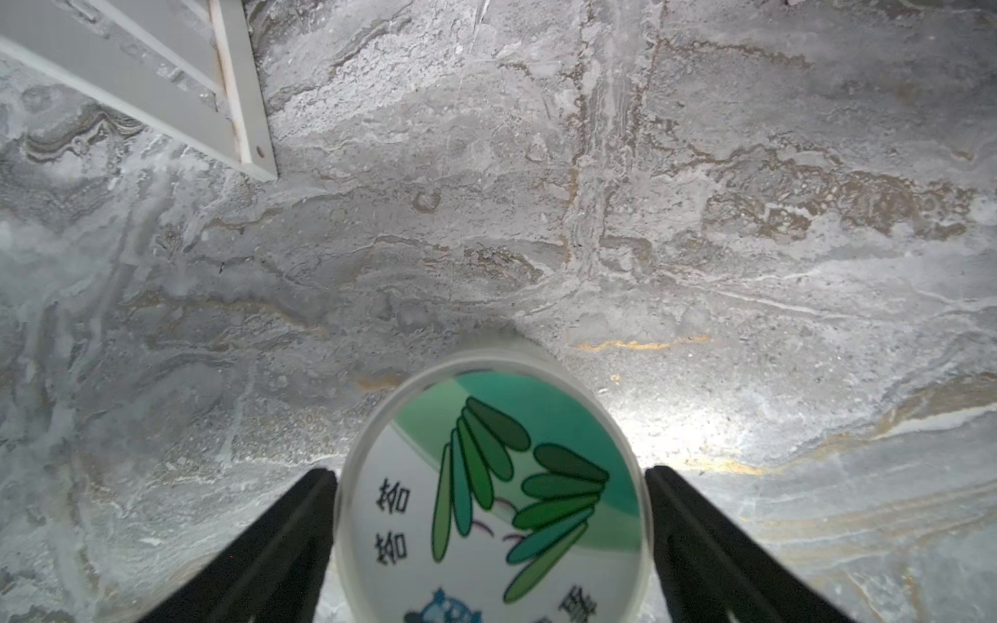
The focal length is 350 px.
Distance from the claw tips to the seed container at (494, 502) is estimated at 8 mm.
